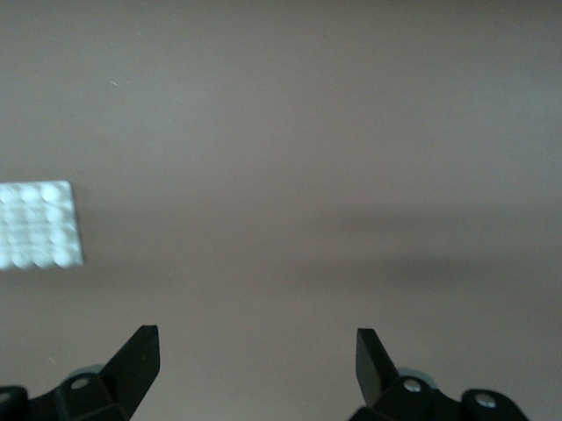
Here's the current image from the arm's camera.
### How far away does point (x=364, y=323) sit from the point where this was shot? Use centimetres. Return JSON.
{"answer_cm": 51.3}

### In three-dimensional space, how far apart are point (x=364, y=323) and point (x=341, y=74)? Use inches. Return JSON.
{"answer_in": 14.2}

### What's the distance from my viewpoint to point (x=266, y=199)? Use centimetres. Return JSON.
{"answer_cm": 48.8}

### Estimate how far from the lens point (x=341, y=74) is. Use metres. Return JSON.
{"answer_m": 0.455}

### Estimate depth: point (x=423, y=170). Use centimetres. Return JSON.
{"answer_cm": 47.0}

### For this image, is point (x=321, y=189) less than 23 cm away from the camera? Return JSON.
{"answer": false}

